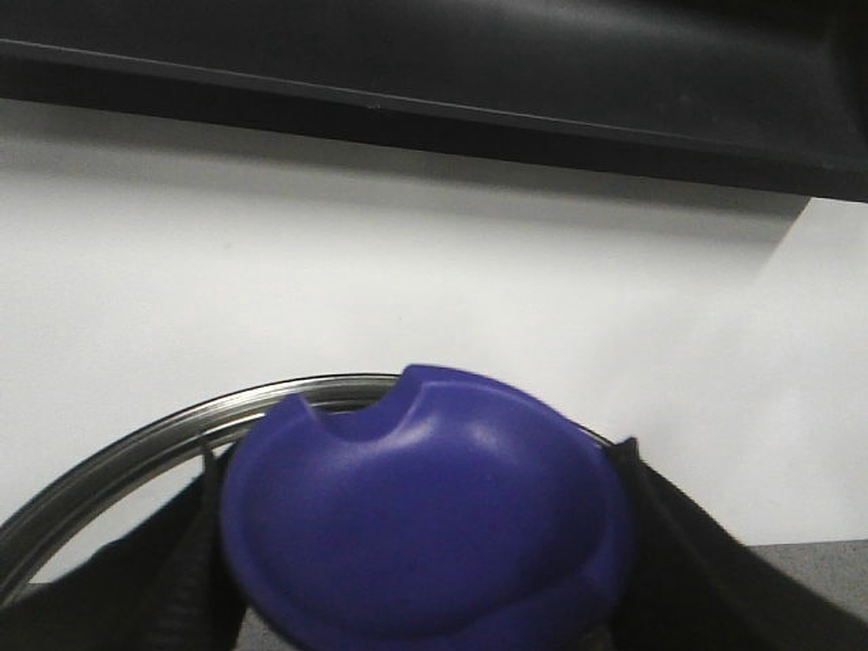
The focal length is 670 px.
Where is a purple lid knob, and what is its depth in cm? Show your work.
Position in the image: (444, 516)
Edges: (221, 508), (627, 508)
Apparent size = 627 − 221 = 406 px
Actual size ≈ 5.8 cm
Distance = focal length × actual size ÷ apparent size = 670 × 5.8 ÷ 406 = 9.6 cm
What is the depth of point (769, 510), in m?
0.532
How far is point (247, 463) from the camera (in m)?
0.095
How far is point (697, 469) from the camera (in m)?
0.501
